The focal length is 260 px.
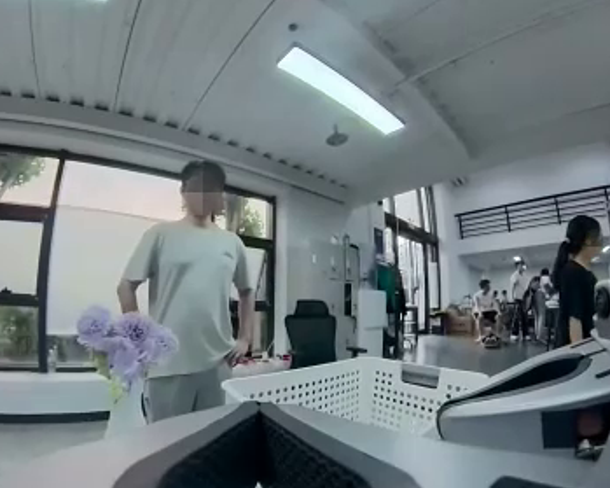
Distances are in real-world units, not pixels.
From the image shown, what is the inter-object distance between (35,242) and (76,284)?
0.576 metres

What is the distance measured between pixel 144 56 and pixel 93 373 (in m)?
2.813

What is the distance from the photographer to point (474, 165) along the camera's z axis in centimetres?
301.1

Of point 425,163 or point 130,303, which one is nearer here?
point 130,303

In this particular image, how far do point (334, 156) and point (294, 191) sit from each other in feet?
2.347

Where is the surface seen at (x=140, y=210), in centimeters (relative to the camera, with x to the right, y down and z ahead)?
(-173.3, -39.7, 248.6)

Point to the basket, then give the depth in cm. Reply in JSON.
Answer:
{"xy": [346, 389], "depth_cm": 49.2}

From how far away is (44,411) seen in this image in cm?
126.5

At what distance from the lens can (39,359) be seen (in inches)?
58.68

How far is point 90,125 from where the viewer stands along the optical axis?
6.159 feet

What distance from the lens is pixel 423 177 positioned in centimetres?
344.9

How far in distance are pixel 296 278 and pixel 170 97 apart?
2.359 metres

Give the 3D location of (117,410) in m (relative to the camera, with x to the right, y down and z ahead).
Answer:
(-0.273, 0.247, 0.284)

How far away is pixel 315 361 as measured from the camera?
2295 mm

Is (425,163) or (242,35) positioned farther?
(425,163)

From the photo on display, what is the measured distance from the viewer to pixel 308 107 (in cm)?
242.4

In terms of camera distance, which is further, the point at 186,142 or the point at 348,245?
the point at 348,245

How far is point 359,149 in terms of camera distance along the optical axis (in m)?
3.163
